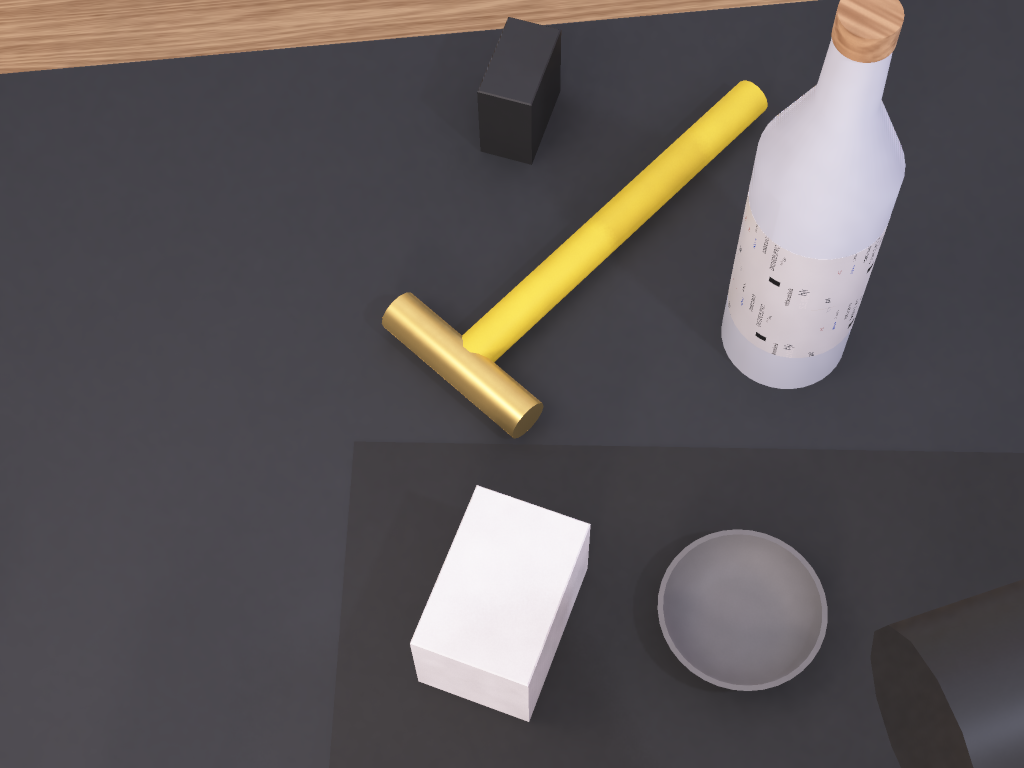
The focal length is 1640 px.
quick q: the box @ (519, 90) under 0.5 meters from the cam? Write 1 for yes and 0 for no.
0
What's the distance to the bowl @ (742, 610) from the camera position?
0.92 meters
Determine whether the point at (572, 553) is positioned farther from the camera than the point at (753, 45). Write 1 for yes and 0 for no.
0
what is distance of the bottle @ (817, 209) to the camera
0.82 meters
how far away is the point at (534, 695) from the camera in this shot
0.88 meters
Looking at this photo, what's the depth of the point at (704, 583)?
0.93 meters
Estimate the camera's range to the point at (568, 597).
0.89 meters
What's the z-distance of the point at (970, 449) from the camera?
0.97 meters
